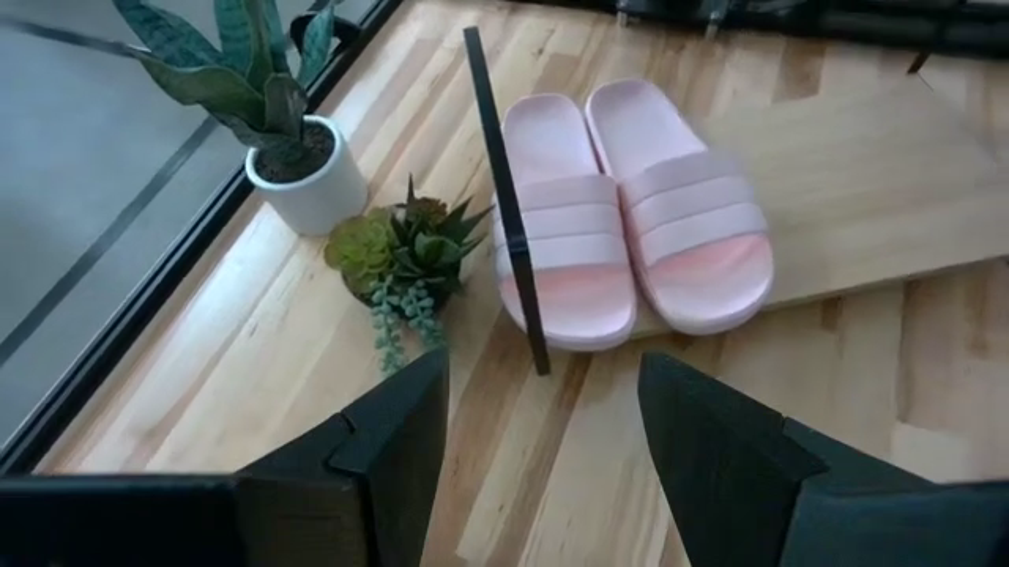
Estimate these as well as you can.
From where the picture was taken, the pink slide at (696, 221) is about 14.3 inches away.
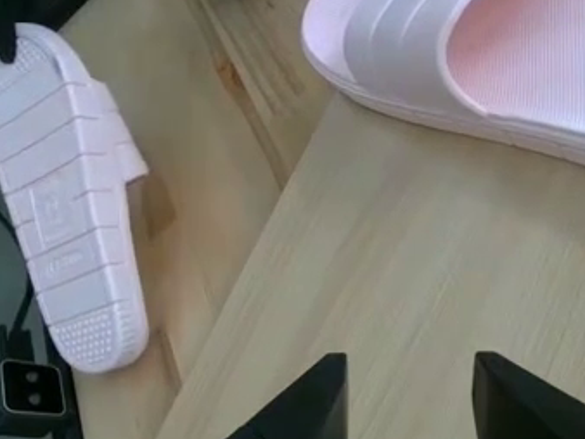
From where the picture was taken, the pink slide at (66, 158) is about 14.6 inches away.
